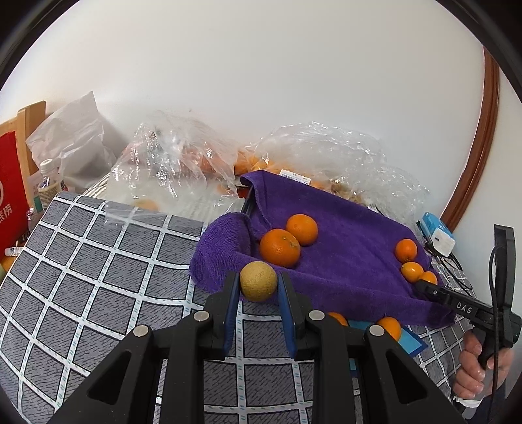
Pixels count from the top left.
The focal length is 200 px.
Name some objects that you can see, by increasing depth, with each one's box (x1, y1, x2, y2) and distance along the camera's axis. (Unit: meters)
orange fruit: [376, 317, 402, 341], 0.144 m
orange fruit: [259, 229, 300, 268], 0.185 m
purple towel: [190, 171, 454, 327], 0.226 m
orange fruit: [286, 214, 318, 246], 0.227 m
orange fruit: [401, 262, 424, 283], 0.229 m
clear plastic bag: [105, 112, 242, 223], 0.247 m
orange fruit: [394, 239, 418, 263], 0.260 m
clear plastic bag: [235, 122, 428, 231], 0.393 m

